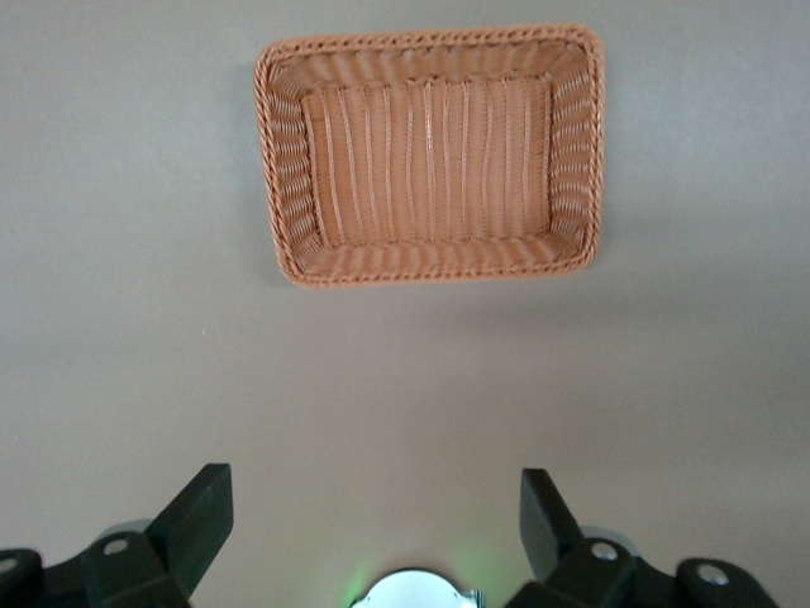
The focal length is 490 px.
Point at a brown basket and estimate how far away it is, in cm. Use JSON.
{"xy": [432, 155], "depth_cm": 55.0}
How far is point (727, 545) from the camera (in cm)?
68.5
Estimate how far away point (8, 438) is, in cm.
63.7
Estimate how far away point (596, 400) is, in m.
0.630
